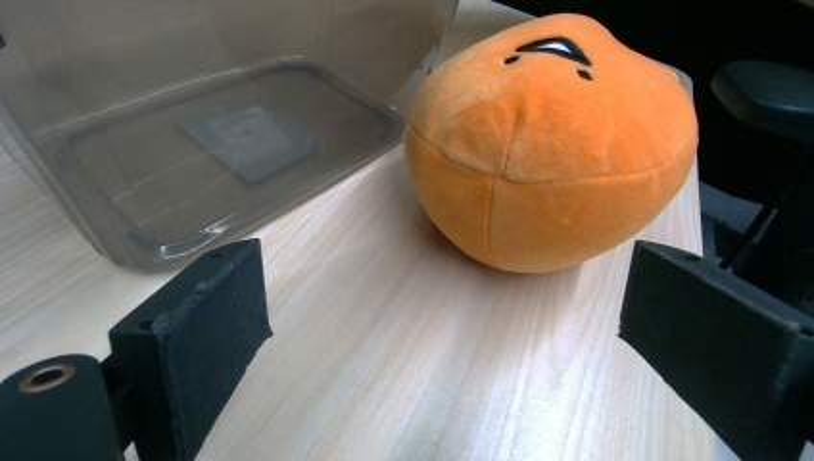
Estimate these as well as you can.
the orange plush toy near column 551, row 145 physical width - 12.0 cm
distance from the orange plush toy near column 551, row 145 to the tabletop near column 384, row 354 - 10.5 cm
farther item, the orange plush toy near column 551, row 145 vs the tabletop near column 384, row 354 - The tabletop
